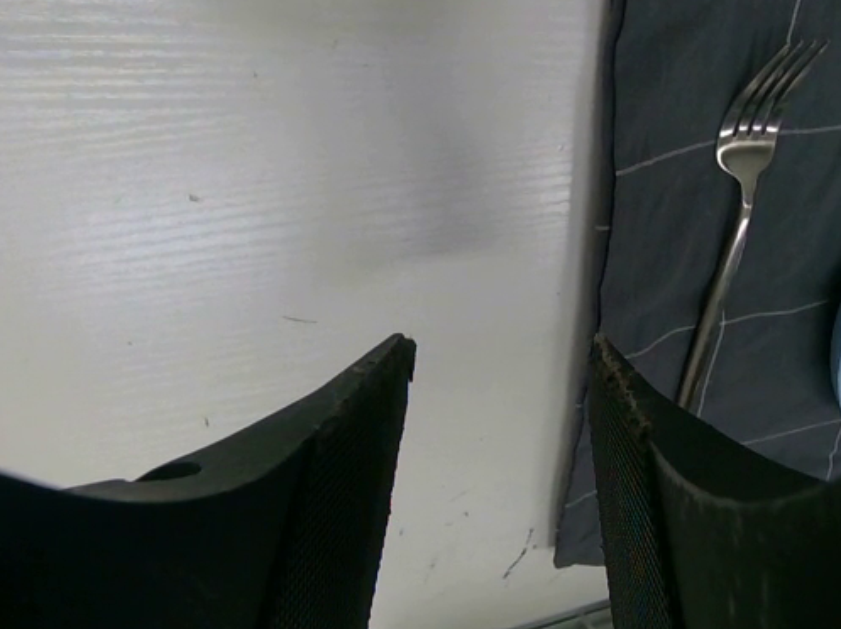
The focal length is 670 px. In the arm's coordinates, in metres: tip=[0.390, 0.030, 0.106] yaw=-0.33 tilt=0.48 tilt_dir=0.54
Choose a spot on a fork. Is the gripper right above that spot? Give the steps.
Fork: pixel (755, 112)
Where the gripper would land: (418, 191)
Offset right in the picture ≈ 0.126 m
Offset up in the picture ≈ 0.019 m
Picture right, in the arm's axes = (cos(yaw), sin(yaw)) = (cos(-0.33), sin(-0.33)) = (0.946, -0.324)
Picture up, in the arm's axes = (-sin(yaw), cos(yaw)) = (0.324, 0.946)
Move = offset right × picture right + offset up × picture up = 0.126 × (0.946, -0.324) + 0.019 × (0.324, 0.946) = (0.125, -0.023) m
New position = tip + move = (0.390, 0.030) + (0.125, -0.023) = (0.515, 0.007) m
Distance to move = √(0.125² + (-0.023)²) = 0.127 m
Lined up (within 0.02 m)? 0.127 ≥ 0.02, so no
